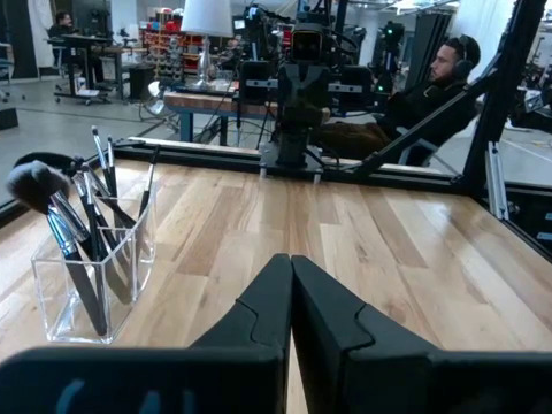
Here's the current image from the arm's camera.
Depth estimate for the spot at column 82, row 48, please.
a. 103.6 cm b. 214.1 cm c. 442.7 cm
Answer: c
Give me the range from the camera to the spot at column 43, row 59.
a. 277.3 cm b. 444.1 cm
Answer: b
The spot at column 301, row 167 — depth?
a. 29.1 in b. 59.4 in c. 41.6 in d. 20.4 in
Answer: a
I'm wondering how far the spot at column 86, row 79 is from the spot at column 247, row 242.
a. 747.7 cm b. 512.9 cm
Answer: b
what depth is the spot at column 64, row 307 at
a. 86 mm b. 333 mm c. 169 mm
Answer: b
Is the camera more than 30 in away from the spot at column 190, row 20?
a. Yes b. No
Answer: a
